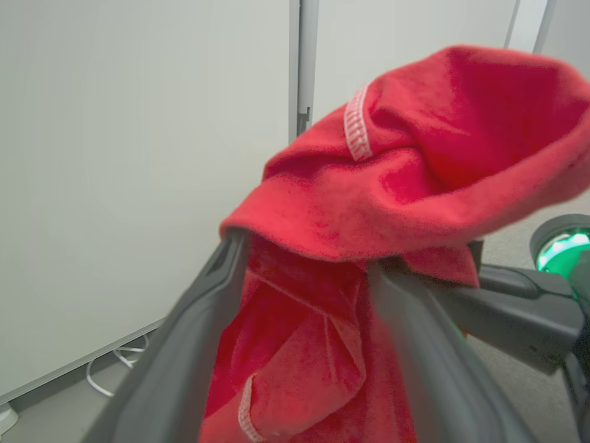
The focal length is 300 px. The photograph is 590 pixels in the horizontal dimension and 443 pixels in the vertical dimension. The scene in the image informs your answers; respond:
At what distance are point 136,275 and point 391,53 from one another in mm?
811

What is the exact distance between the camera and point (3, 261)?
46.7cm

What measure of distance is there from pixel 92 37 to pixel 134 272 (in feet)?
1.333

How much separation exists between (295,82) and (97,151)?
0.399m

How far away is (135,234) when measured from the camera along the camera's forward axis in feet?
1.890

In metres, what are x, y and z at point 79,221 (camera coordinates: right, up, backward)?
(-0.354, 0.001, -0.509)

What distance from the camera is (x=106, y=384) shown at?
0.646 metres

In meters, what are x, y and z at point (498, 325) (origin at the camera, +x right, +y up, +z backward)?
(0.072, -0.037, -0.101)

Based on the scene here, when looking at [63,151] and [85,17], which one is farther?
[63,151]

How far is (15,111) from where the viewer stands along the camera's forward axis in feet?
1.321

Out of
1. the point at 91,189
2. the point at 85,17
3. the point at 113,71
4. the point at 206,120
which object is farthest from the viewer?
the point at 206,120

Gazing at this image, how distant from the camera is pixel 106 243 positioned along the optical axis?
21.67 inches

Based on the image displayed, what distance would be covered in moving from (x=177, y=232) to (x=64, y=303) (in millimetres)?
224

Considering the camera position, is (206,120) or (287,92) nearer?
(206,120)

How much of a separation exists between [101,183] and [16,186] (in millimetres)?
107

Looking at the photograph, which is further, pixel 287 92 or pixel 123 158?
pixel 287 92

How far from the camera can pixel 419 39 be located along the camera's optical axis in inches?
31.82

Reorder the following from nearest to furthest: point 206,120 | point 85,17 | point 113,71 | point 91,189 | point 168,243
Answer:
1. point 85,17
2. point 113,71
3. point 91,189
4. point 206,120
5. point 168,243

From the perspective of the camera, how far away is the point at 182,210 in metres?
0.613

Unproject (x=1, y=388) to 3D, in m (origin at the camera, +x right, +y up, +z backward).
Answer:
(-0.522, -0.297, -0.539)

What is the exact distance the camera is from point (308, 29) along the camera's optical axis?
0.605m

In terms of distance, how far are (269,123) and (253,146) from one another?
0.060 metres

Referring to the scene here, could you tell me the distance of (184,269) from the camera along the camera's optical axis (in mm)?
674
